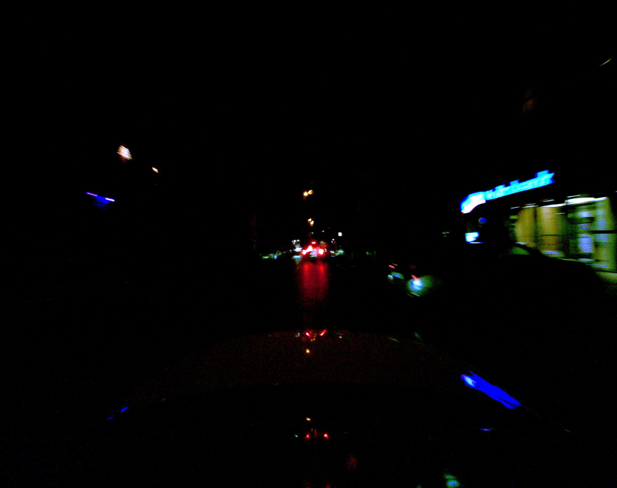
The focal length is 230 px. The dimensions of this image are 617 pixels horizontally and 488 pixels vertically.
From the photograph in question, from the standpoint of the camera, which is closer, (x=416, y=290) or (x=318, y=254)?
(x=416, y=290)

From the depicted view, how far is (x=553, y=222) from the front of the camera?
1097 centimetres

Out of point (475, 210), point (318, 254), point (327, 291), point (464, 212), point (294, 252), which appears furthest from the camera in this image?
point (294, 252)

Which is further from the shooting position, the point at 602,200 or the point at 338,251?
the point at 338,251

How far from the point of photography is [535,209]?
1033 centimetres

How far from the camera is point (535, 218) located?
1045 cm

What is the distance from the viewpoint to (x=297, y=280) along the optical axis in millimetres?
10631

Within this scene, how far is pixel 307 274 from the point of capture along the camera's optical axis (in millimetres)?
12421

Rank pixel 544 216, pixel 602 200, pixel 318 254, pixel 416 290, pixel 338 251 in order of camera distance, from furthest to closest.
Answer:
pixel 338 251 > pixel 318 254 > pixel 544 216 > pixel 602 200 > pixel 416 290

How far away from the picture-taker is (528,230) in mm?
11101

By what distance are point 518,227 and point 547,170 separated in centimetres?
269

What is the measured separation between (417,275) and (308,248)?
18727 mm

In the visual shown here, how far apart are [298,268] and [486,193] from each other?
11.5m

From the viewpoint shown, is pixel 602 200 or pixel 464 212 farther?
pixel 464 212

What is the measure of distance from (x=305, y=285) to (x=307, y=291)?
2.07ft

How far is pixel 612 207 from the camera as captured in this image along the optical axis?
8.22m

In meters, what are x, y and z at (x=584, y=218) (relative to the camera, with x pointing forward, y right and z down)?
(9.06, 10.65, -0.94)

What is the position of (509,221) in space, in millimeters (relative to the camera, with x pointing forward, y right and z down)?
(13123, 11165, -1181)

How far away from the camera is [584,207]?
351 inches

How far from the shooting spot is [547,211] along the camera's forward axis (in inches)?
431

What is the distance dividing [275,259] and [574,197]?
21.3 metres

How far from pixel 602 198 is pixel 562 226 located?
1442 millimetres

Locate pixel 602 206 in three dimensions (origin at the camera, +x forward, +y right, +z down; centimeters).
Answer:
(875, 1096, -135)
